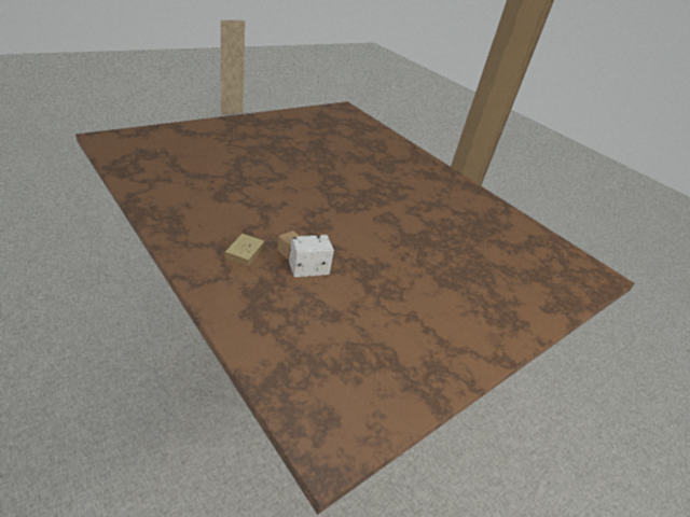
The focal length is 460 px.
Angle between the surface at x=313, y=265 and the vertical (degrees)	0
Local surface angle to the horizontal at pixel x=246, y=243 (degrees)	2
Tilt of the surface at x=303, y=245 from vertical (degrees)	90
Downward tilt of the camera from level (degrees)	38
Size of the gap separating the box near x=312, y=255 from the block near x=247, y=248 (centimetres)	7.7
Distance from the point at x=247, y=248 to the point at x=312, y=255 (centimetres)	16.9
